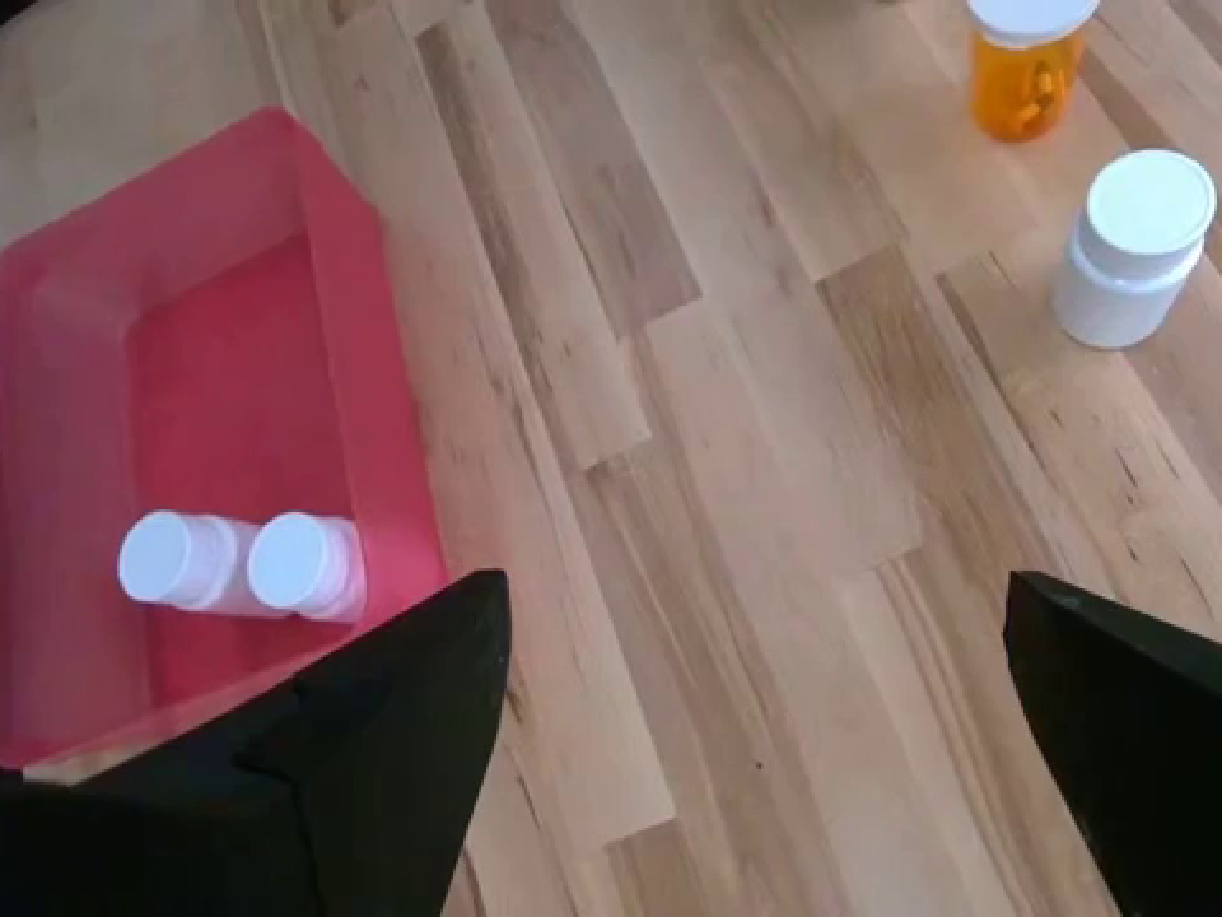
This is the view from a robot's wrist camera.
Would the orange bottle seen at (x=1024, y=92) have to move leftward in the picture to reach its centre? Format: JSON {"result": "yes"}
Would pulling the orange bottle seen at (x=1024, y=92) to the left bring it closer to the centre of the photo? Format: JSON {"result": "yes"}
